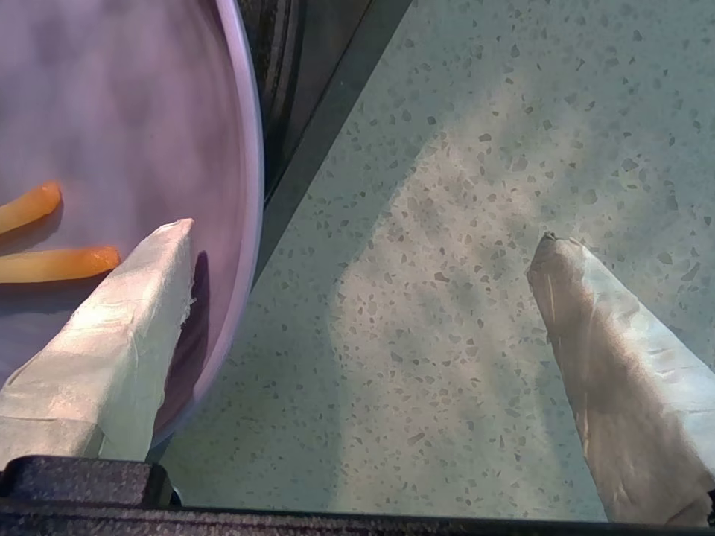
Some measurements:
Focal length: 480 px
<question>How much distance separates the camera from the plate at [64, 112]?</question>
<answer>13 cm.</answer>
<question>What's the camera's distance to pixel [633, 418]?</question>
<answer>9 cm.</answer>
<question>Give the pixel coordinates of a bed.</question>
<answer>Not in the image.</answer>
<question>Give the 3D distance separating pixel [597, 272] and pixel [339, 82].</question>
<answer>8 cm.</answer>
